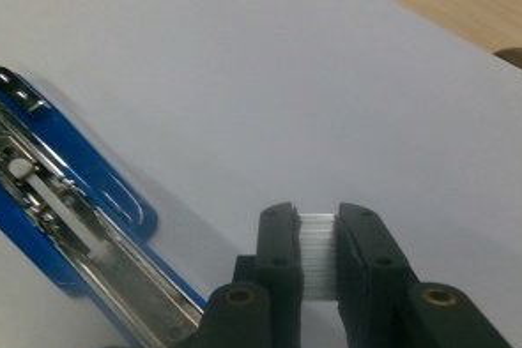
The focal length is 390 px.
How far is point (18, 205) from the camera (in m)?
0.147
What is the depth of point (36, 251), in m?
0.159
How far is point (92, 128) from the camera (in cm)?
19.7
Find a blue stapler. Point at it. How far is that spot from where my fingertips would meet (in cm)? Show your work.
Where the fingertips would meet: pixel (311, 233), depth ≈ 11.2 cm
Blue stapler: pixel (0, 140), depth ≈ 15.7 cm
Forward = object depth - fingertip depth = 15.7 - 11.2 = 4.5 cm
Right of the fingertips ≈ -12.4 cm
Down from the fingertips ≈ -3.6 cm
Straight-line distance = √(forward² + right² + down²) = √(4.5² + (-12.4)² + (-3.6)²) = 13.7 cm
